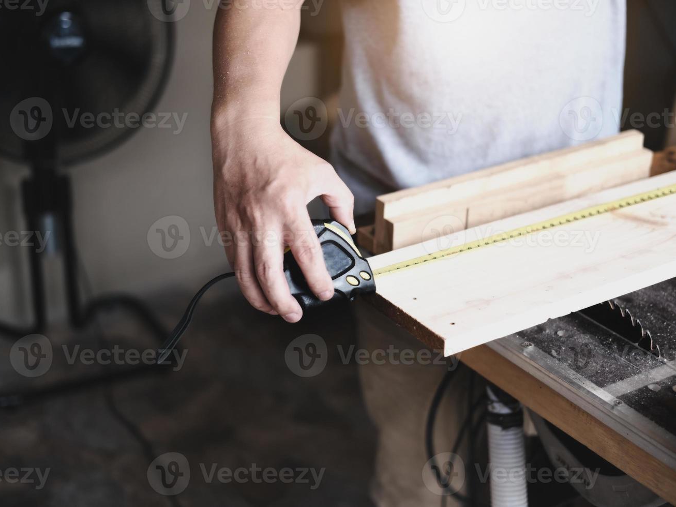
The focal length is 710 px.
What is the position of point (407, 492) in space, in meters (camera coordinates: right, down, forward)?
(0.13, 0.46, 1.37)

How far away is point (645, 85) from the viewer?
124 inches

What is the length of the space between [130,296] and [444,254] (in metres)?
1.96

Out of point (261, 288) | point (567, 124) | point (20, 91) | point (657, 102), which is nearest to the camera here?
point (261, 288)

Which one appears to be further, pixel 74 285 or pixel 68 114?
pixel 74 285

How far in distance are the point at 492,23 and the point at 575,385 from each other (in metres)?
0.59

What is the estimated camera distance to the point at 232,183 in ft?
2.48

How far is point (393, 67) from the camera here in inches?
42.8

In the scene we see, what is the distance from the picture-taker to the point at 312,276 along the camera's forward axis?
0.72 m

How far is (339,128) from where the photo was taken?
4.10 feet

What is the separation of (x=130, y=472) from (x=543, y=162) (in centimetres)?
148

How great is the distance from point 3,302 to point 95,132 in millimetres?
943

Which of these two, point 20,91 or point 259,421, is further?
point 259,421

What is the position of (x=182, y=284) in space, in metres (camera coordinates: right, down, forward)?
(-0.61, 0.12, 2.77)

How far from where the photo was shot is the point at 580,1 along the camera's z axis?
111cm

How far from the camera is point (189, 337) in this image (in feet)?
8.33

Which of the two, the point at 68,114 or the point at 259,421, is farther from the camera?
the point at 259,421

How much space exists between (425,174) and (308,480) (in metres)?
1.12

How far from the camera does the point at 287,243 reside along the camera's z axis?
72 centimetres

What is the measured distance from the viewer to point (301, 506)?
188 centimetres

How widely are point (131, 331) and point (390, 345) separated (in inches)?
61.9

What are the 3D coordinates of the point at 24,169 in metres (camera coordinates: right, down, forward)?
(-1.02, -0.27, 2.30)

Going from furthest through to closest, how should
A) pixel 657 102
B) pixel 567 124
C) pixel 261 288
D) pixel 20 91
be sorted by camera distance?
pixel 657 102
pixel 20 91
pixel 567 124
pixel 261 288
